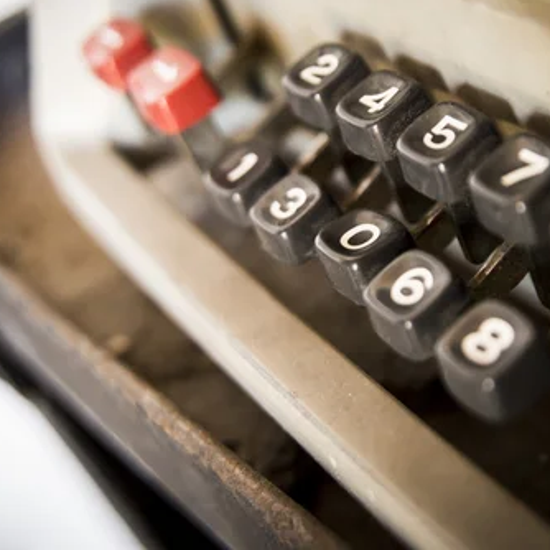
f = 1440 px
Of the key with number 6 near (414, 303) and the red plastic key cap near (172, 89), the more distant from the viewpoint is the red plastic key cap.
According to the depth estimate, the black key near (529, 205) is 166 millimetres from the camera.
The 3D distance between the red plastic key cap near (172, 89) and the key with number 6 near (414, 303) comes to 64 millimetres.
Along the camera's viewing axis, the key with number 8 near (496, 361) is 164 millimetres out.
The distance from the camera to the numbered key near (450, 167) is 178 millimetres.
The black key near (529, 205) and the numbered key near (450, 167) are 15 millimetres apart.
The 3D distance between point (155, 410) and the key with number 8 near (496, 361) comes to 65 millimetres.
